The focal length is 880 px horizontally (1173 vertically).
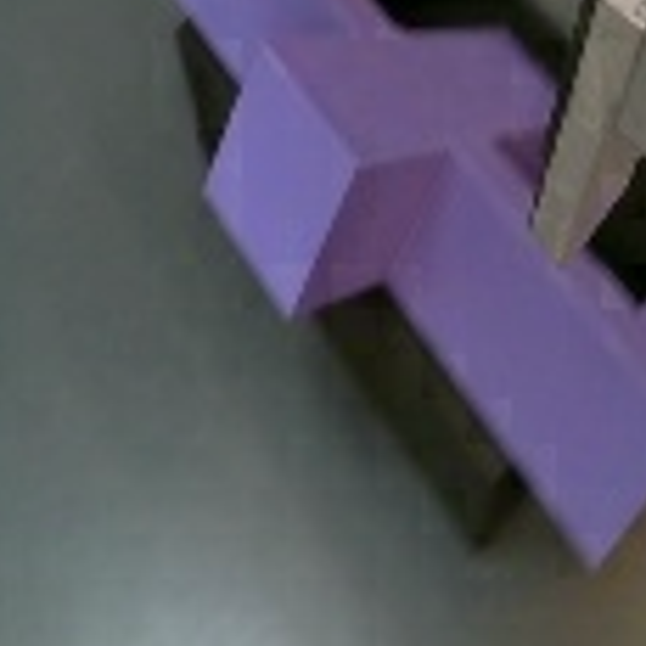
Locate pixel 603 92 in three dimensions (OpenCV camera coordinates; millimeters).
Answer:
(36, -22, 112)

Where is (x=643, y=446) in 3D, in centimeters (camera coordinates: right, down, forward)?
(6.1, 1.7, 17.0)

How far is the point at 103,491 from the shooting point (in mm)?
243

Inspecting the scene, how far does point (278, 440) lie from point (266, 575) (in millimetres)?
27

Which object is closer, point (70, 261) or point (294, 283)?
point (294, 283)

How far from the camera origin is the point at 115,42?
0.291 m

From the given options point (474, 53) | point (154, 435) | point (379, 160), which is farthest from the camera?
point (154, 435)

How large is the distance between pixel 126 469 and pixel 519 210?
12.3cm

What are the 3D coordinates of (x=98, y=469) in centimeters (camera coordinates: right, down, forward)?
(-6.1, 2.9, 24.5)

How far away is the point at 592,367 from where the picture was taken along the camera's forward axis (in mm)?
173

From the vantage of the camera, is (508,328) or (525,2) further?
(525,2)

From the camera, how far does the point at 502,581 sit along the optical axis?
23.0 centimetres

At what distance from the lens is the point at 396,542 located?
0.235 metres

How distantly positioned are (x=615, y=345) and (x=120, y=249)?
0.153 metres

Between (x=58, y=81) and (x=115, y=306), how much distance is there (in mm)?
68

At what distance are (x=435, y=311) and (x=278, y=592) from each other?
2.93 inches

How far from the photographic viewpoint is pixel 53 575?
23.7cm

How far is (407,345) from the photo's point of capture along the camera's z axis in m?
0.199

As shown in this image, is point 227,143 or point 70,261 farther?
point 70,261

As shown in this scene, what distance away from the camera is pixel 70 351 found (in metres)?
0.257

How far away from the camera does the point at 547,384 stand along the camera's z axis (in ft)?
0.591

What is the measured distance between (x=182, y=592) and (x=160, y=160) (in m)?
0.101

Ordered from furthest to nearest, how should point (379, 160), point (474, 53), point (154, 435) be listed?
point (154, 435), point (474, 53), point (379, 160)
